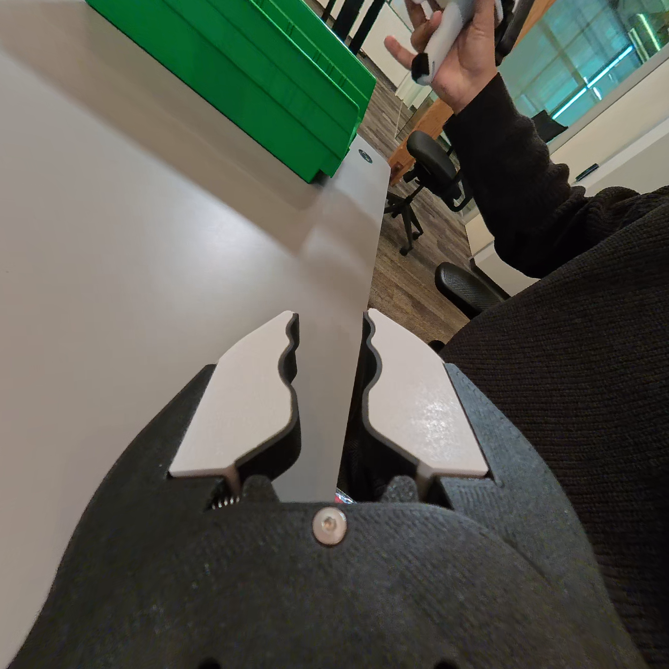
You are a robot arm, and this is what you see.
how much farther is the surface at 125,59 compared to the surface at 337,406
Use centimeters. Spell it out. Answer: five centimetres
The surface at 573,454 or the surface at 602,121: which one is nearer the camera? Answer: the surface at 573,454
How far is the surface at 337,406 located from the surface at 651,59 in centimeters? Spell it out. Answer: four hundred thirty centimetres
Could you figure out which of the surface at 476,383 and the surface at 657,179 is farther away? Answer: the surface at 657,179
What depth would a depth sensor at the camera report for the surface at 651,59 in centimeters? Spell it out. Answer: two hundred forty-four centimetres
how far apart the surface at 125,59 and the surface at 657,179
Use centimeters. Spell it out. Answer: three hundred thirty-six centimetres
